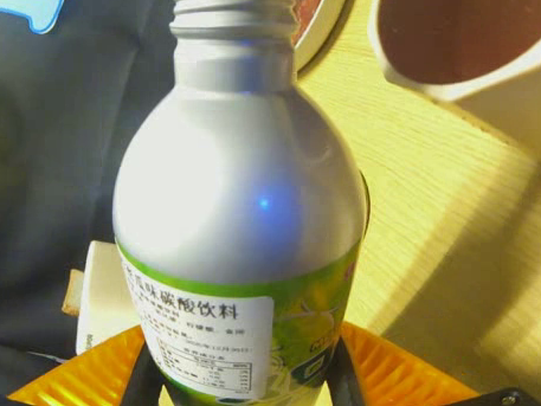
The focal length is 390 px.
Work out which of the bottle near (240, 205) and the surface at (14, 4) is closer to the camera. -> the bottle near (240, 205)
the depth at the surface at (18, 359)? -> 78 cm
depth from camera for the surface at (498, 290) -> 18 cm
